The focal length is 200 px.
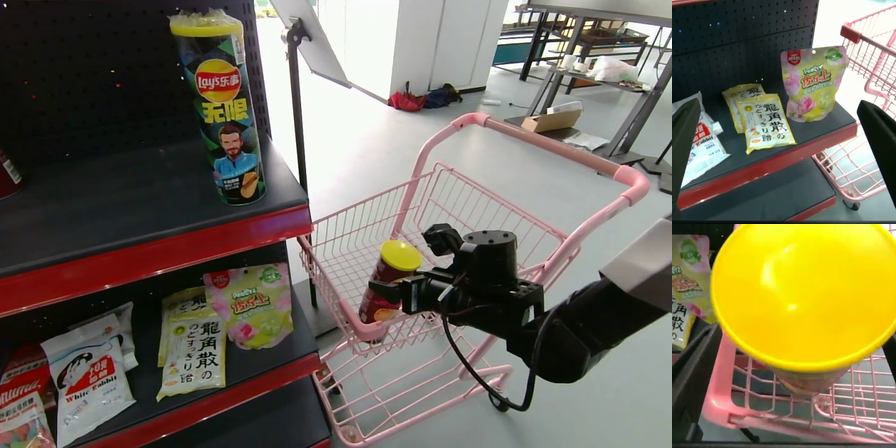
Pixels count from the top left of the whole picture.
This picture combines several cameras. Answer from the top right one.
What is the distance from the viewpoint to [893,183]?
100mm

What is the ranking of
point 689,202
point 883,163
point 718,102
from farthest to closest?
point 718,102
point 689,202
point 883,163

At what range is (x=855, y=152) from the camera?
3.830 ft

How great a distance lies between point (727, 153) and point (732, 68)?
0.28 metres

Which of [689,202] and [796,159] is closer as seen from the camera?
[689,202]

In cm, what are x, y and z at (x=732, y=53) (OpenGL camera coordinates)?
(-15.8, 17.7, -60.8)

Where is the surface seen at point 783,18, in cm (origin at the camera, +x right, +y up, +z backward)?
(-0.6, 28.3, -62.4)

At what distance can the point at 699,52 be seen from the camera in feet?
1.83

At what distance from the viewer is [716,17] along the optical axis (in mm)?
527

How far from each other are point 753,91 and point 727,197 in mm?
465

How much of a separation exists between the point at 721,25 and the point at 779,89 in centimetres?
27.2

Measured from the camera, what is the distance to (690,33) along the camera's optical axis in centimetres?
51.6

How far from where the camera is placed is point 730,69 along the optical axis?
639mm

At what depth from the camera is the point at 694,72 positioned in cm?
58.3

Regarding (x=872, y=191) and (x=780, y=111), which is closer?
(x=780, y=111)

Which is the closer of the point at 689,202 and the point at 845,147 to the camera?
the point at 689,202

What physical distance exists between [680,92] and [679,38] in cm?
16.5

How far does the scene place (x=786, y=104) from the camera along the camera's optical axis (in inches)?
25.42

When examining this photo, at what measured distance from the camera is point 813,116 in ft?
1.95

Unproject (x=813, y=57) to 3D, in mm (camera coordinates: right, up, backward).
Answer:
(71, 137, -523)

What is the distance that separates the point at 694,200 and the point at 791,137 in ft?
0.93

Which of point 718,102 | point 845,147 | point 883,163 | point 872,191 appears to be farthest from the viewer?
point 845,147

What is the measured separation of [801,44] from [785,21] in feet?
0.35
